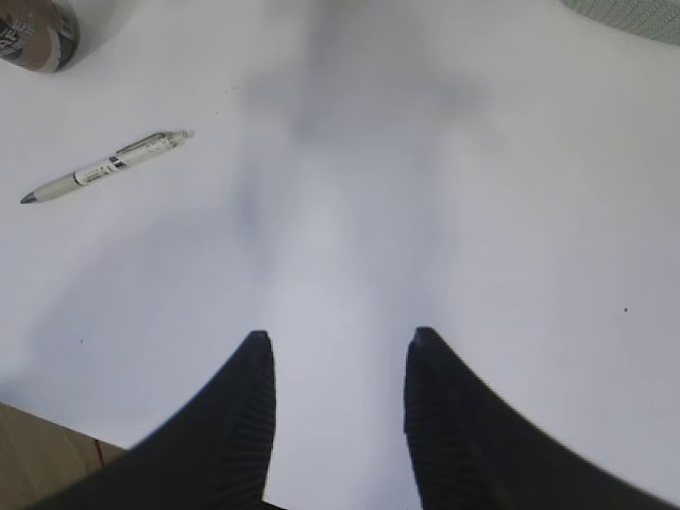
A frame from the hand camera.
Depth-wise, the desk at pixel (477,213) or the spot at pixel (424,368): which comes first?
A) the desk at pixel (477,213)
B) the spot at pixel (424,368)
B
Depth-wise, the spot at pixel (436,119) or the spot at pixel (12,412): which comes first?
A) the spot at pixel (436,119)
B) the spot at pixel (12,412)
A
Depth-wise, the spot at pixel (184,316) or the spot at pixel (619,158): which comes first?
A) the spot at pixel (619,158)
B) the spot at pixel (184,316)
A
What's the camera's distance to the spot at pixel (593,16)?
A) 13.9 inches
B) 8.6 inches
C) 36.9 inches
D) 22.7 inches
A
